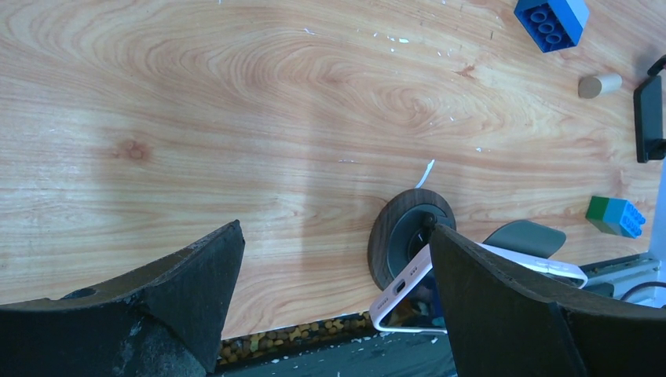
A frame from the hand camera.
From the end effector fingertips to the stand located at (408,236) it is 13 cm.
